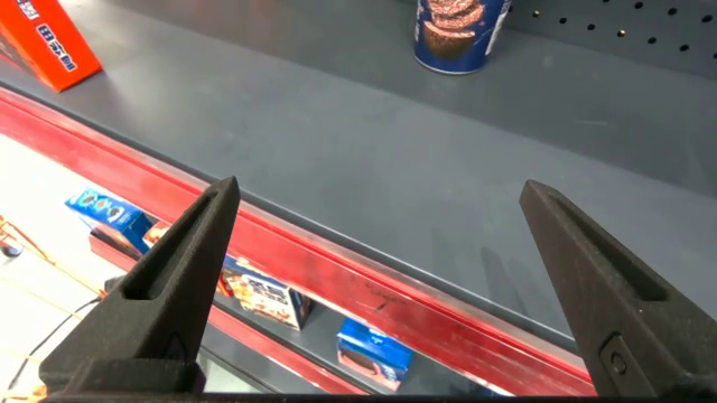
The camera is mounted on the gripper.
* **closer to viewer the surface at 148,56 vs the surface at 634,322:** The surface at 634,322
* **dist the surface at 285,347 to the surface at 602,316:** 55 cm
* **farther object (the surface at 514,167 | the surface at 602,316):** The surface at 514,167
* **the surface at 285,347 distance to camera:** 56 cm
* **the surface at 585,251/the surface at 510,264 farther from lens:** The surface at 510,264
